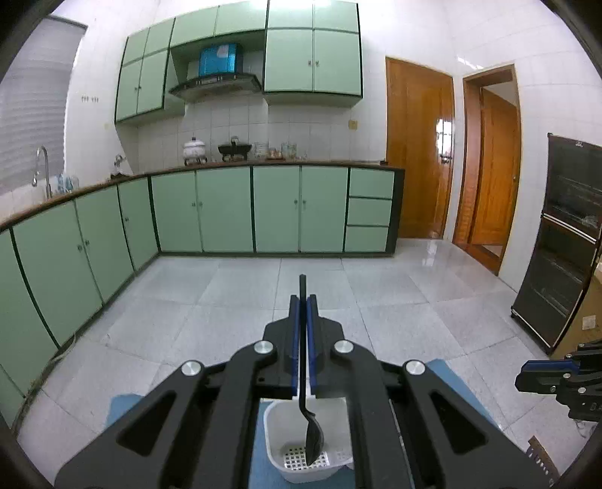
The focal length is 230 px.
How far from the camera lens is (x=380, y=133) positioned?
6.749ft

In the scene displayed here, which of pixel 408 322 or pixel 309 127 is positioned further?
pixel 309 127

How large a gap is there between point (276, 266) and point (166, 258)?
1.040 metres

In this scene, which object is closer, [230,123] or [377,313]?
[377,313]

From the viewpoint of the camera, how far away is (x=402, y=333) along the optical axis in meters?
1.092

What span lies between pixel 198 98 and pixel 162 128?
55.1cm

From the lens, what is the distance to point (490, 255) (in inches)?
79.32

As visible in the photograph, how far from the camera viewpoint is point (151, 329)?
3.373ft

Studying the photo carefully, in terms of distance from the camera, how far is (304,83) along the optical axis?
148.8 cm

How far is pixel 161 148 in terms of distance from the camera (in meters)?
2.018

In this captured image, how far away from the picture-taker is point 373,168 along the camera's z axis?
167.4 cm

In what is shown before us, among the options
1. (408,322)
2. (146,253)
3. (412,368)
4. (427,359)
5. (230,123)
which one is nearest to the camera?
(412,368)

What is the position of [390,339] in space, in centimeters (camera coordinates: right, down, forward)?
(45.1, 47.3, 106.3)

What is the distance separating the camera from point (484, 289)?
1.437 metres

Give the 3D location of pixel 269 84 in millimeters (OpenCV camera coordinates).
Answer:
(-256, -1281, 1484)

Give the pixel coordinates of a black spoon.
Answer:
[312,436]

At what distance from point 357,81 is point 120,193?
202.2 cm

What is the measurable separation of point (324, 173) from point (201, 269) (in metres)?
1.216
